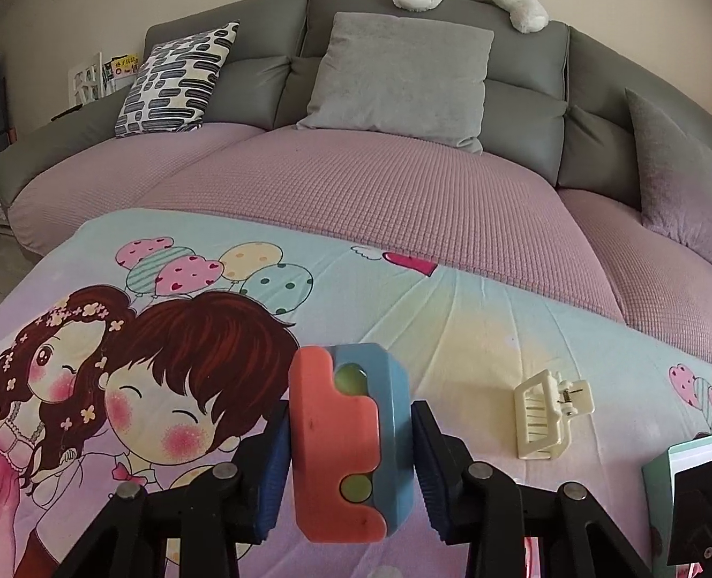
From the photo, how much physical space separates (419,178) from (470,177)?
99mm

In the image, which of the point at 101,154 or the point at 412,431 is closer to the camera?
the point at 412,431

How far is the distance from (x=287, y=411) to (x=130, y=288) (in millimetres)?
232

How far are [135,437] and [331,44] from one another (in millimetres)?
880

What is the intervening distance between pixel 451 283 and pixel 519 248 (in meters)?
0.14

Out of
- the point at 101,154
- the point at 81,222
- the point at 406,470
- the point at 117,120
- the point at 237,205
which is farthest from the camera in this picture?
the point at 117,120

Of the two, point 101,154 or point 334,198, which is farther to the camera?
point 101,154

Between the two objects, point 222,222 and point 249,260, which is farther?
point 222,222

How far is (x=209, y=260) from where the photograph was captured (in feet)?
0.93

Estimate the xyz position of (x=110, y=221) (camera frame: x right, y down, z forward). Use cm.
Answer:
(-33.3, -10.3, 35.3)

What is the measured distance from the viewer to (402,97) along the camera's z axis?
612mm

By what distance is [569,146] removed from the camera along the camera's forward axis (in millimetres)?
680

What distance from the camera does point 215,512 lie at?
0.179 ft

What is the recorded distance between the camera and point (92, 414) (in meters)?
0.16

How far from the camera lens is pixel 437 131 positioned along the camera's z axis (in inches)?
24.54

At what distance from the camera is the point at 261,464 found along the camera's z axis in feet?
0.24

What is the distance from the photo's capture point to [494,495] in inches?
2.37

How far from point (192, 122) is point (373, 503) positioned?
0.99m

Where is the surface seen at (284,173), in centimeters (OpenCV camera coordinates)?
(-10.6, -17.6, 46.9)

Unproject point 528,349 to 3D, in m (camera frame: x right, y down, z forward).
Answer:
(0.136, 0.044, 0.230)

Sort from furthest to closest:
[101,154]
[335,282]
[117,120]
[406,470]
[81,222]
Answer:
[117,120] → [101,154] → [81,222] → [335,282] → [406,470]

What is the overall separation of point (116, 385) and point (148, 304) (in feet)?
0.26

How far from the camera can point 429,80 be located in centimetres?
60.2
